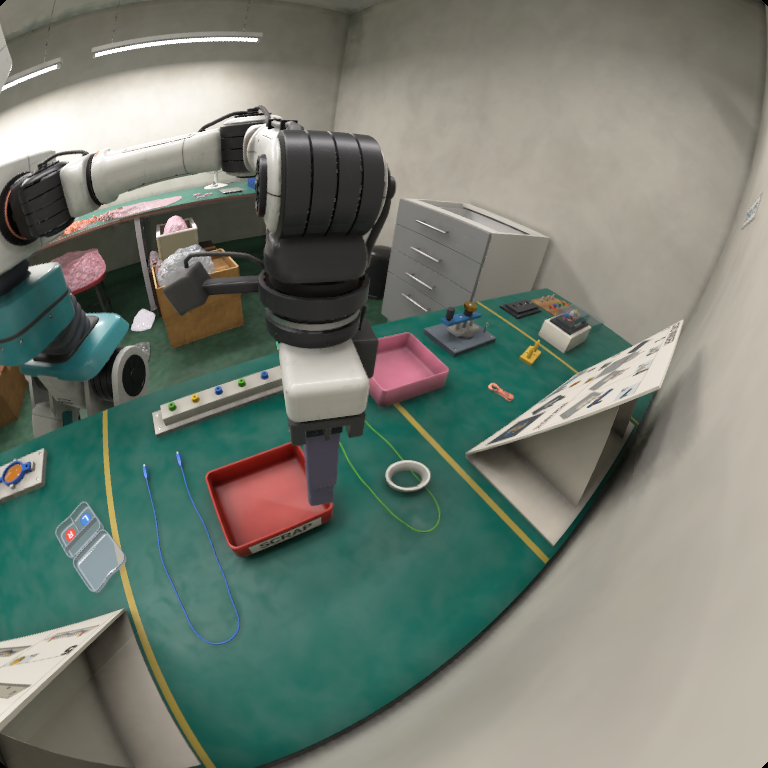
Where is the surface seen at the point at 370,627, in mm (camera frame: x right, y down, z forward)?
(-14, 257, 276)

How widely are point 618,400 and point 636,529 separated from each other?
12.7 cm

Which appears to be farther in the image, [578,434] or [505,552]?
[578,434]

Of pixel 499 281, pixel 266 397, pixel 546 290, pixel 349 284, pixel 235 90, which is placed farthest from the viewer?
pixel 235 90

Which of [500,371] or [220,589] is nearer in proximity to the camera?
[220,589]

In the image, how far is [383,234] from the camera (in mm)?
2598

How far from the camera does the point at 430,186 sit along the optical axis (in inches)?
78.92

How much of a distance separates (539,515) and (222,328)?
198.7 cm

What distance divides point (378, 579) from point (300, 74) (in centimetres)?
365.6

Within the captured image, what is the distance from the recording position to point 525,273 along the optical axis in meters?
1.536

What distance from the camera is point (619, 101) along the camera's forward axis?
81.9 cm

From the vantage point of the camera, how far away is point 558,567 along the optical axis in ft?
1.041

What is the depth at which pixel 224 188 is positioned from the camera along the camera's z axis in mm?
2109

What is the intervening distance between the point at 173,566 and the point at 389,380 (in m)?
0.446

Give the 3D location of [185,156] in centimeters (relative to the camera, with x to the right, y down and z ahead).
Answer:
(-24.2, -27.7, 27.5)

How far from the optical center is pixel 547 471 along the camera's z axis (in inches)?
17.53

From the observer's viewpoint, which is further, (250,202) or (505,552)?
(250,202)

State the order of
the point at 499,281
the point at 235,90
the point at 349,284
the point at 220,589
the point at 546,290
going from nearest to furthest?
1. the point at 349,284
2. the point at 220,589
3. the point at 546,290
4. the point at 499,281
5. the point at 235,90

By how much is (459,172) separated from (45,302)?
7.165ft

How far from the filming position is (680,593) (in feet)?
0.249

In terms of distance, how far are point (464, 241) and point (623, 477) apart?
117.6 centimetres

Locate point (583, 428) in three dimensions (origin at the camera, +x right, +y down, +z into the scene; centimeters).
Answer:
(26.8, 6.0, 37.7)

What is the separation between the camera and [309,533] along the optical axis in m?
0.351
